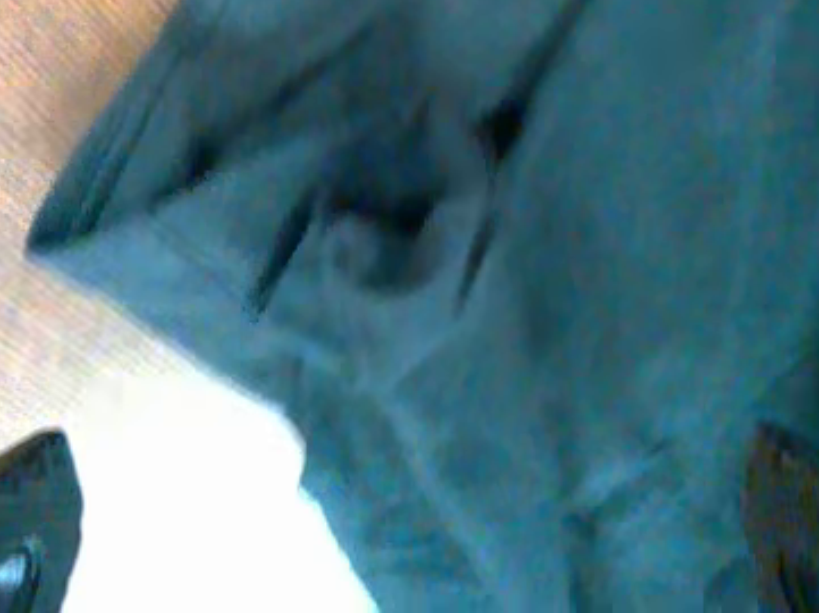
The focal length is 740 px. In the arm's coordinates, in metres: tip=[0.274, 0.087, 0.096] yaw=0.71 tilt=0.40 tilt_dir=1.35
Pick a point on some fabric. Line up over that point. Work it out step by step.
Fabric: pixel (566, 173)
Where the gripper would land: (284, 254)
Error right in the picture ≈ 0.082 m
Error up in the picture ≈ 0.017 m
Picture right, in the arm's axes = (cos(yaw), sin(yaw)) = (cos(0.71), sin(0.71)) = (0.758, 0.652)
Picture up, in the arm's axes = (-sin(yaw), cos(yaw)) = (-0.652, 0.758)
Move = error right * picture right + error up * picture up = 0.082 * (0.758, 0.652) + 0.017 * (-0.652, 0.758) = (0.051, 0.066) m
New position = tip + move = (0.274, 0.087) + (0.051, 0.066) = (0.325, 0.153) m
Distance to move = sqrt(0.051^2 + 0.066^2) = 0.083 m
Lined up before moving (within 0.02 m)? 0.083 >= 0.02, so no
